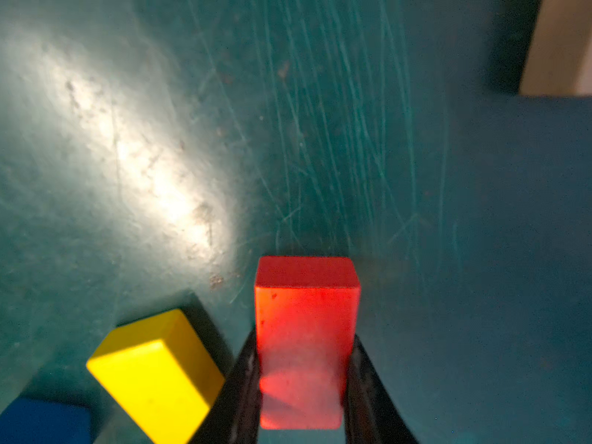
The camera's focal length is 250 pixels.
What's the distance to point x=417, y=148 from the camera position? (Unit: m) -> The camera is 0.071 metres from point x=417, y=148.
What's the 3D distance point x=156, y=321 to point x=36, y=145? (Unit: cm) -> 6.0 centimetres
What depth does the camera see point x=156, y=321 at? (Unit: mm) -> About 86 millimetres.
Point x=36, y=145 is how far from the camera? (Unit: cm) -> Approximately 6.6 centimetres.
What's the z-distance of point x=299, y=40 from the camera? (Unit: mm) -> About 60 millimetres from the camera.
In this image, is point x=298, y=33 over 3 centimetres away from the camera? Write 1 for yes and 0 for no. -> 1
